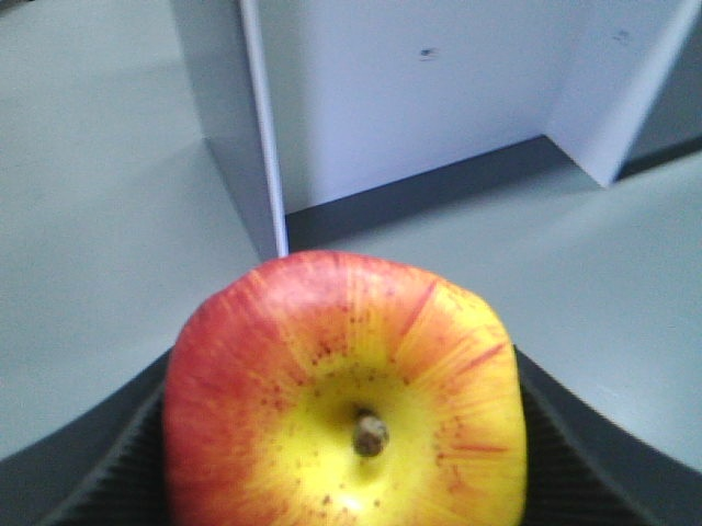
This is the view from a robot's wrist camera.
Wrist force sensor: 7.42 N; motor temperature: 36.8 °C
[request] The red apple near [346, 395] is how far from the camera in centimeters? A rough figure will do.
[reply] 9 centimeters
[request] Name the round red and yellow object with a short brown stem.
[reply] It looks like an apple.
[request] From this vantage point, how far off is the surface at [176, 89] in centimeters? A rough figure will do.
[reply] 207 centimeters
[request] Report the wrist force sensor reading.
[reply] The wrist force sensor reads 7.42 N.
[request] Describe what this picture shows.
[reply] A red and yellow fruit with a short stem is seen up close at the bottom of the view, with dark gripper parts on either side and blurry pale grey panels and a smooth grey surface behind it.
